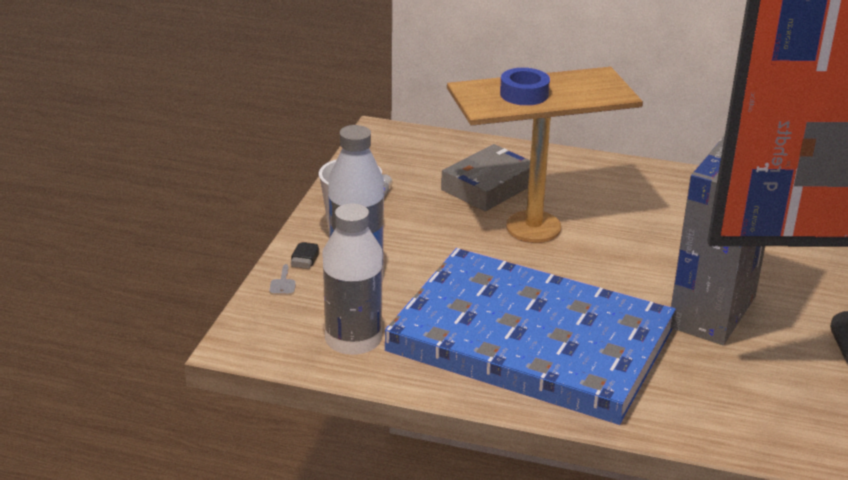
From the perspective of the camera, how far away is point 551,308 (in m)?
1.239

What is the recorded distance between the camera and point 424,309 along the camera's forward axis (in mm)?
1233

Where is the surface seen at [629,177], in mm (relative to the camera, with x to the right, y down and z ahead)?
(242, -73, 1510)

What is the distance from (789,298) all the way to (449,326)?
36.1 cm

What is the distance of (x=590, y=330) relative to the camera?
121.0cm

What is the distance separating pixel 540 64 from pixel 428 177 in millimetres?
305

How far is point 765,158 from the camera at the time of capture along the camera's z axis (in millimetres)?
1077

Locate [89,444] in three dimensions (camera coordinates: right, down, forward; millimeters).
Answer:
(-545, 333, 2093)

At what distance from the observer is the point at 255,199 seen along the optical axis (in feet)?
9.058

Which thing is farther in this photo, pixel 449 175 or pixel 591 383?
pixel 449 175

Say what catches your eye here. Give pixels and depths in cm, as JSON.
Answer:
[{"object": "key", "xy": [283, 284], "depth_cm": 130.4}]

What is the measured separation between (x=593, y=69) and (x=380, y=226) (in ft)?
0.967

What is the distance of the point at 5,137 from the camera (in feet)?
9.763

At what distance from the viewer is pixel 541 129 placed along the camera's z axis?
4.371ft

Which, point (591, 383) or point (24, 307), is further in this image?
point (24, 307)

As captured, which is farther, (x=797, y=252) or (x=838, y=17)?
(x=797, y=252)

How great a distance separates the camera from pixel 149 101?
10.323 ft

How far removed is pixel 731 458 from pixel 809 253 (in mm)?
359
